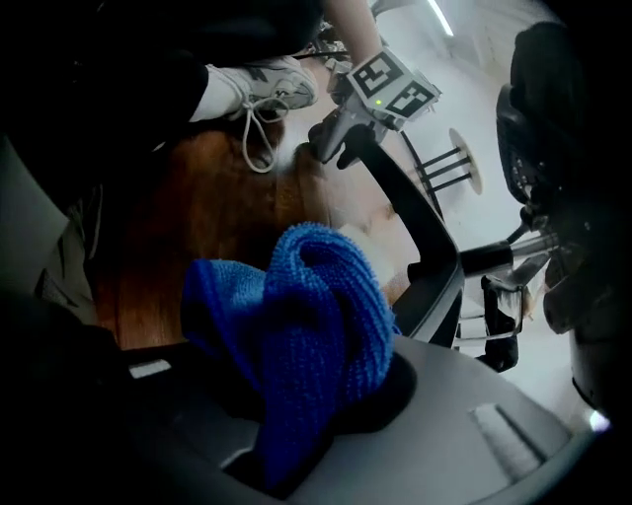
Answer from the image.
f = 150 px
Judging by eye, the surface at (356, 155) is 22.5 centimetres from the camera.
The estimated distance from the surface at (356, 155) to the surface at (253, 116) is 17.2 centimetres.
Out of the surface at (387, 163) and the surface at (273, 127), the one further from the camera is the surface at (273, 127).
The range from the camera to the surface at (187, 199) is 12.5 centimetres.
The estimated depth of the surface at (253, 116) from the camera is 15.7 centimetres.
The distance from the camera to the surface at (182, 274) comes out to 11.0 centimetres.
Relative to the camera, the surface at (207, 252) sits at a depth of 13.0 centimetres.
Measured point to point, the surface at (207, 252) and the surface at (273, 127) are 24.9 centimetres apart.
